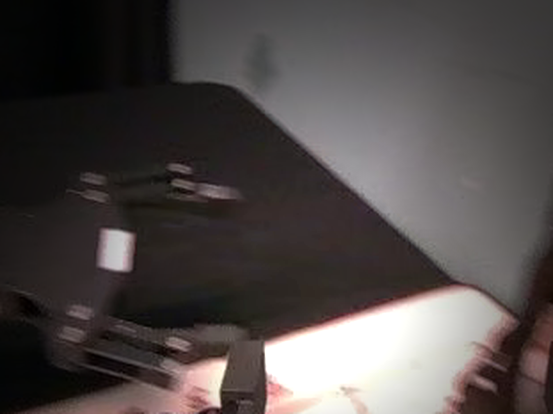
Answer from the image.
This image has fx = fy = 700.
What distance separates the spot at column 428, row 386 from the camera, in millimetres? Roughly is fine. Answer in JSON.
{"answer_mm": 427}
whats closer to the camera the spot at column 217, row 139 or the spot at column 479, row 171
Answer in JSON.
{"answer": "spot at column 479, row 171"}
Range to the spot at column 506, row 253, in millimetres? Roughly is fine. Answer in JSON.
{"answer_mm": 527}
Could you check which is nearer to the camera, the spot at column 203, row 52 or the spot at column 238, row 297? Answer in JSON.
{"answer": "spot at column 238, row 297"}
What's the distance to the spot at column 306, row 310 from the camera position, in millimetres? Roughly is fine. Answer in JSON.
{"answer_mm": 487}
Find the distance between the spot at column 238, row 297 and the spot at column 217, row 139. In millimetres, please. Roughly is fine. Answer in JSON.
{"answer_mm": 241}
